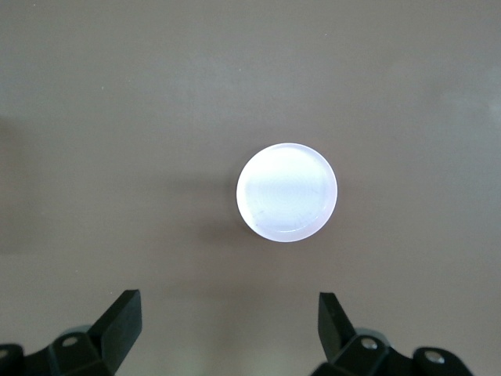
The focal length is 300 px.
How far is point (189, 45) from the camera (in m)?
0.521
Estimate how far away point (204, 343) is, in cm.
62.3
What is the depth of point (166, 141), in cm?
54.8
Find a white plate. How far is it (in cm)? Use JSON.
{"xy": [287, 184], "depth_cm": 56.3}
